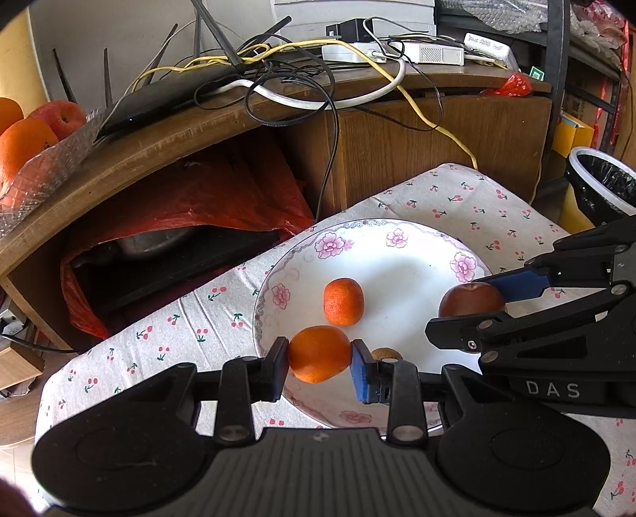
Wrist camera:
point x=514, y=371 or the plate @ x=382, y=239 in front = point x=514, y=371
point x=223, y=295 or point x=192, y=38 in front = point x=223, y=295
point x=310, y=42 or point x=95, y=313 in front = point x=310, y=42
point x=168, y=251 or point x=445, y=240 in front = point x=445, y=240
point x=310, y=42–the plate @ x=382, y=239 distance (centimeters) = 22.9
